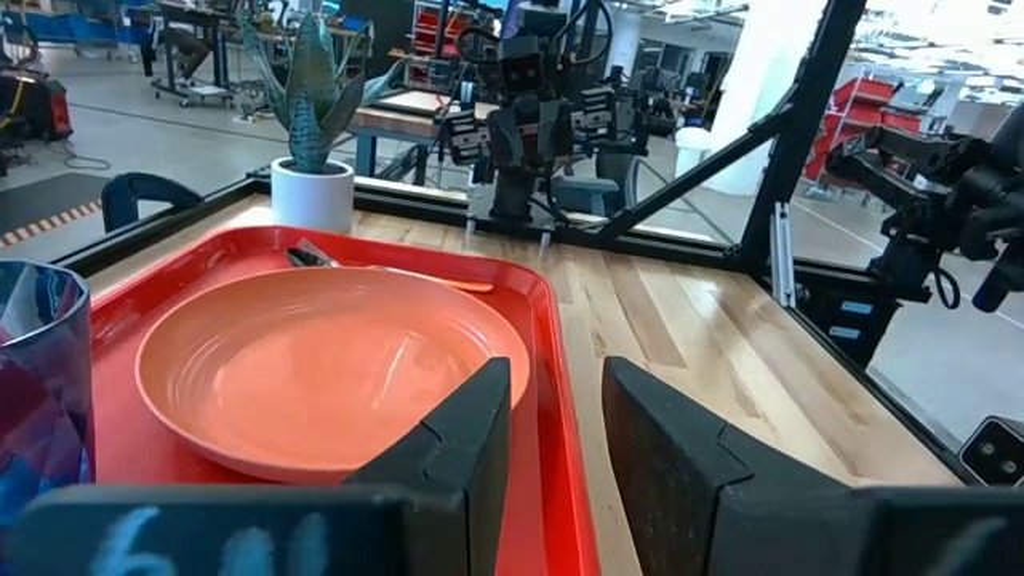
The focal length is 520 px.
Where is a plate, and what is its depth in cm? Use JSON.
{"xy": [296, 365], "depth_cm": 38.2}
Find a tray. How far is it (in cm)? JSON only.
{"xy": [549, 546], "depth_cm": 26.9}
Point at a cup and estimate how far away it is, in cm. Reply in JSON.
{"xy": [48, 445], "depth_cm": 20.5}
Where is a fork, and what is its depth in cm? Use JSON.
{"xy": [304, 242], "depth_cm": 55.2}
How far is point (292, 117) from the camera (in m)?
0.580
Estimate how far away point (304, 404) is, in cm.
34.5
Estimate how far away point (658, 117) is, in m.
1.649
